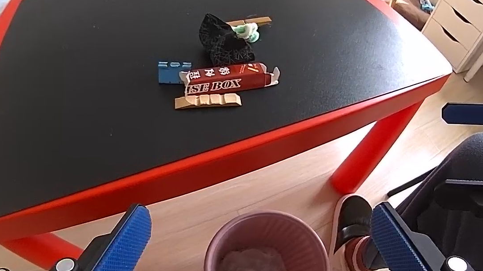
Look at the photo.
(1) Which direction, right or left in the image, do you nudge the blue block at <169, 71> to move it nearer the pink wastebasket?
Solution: right
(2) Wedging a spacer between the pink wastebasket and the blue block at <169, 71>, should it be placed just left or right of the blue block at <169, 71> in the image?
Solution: right
